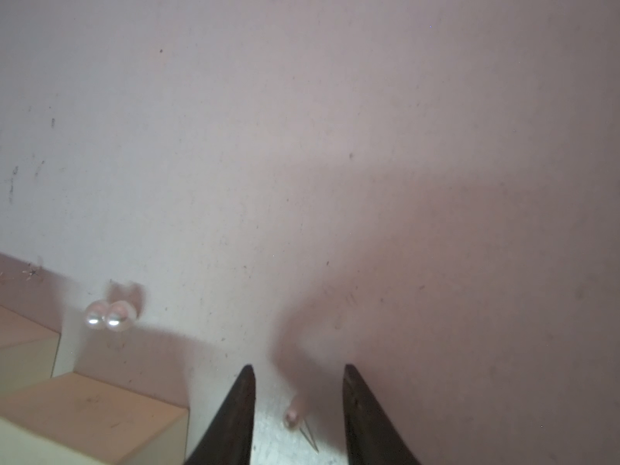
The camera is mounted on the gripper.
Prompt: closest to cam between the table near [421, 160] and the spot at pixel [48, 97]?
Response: the table near [421, 160]

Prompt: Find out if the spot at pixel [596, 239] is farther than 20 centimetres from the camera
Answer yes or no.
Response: no

